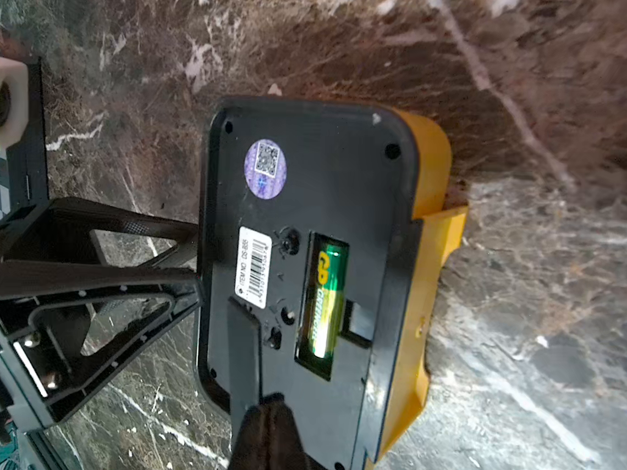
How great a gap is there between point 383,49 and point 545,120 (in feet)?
0.209

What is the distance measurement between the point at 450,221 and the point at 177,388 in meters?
0.238

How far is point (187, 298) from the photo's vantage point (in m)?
0.160

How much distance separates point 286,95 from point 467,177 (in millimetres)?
92

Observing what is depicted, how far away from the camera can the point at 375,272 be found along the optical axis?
13.6 cm

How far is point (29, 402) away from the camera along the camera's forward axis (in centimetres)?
13.1

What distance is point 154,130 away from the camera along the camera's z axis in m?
0.247

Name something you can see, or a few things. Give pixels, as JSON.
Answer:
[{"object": "thin black cover plate", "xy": [246, 346]}]

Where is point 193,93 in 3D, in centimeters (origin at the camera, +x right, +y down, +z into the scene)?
(-7.6, -8.3, 22.0)

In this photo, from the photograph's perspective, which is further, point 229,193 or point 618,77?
point 229,193

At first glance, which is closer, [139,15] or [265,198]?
[265,198]

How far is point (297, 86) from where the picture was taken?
18.0 centimetres

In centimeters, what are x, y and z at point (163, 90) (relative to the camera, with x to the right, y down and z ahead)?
(-10.3, -9.1, 23.5)

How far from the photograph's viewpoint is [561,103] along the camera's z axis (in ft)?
0.426

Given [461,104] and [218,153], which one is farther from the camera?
[218,153]

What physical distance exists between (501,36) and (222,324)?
0.160 meters

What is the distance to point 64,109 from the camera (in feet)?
1.040

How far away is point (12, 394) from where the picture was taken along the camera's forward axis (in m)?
0.130
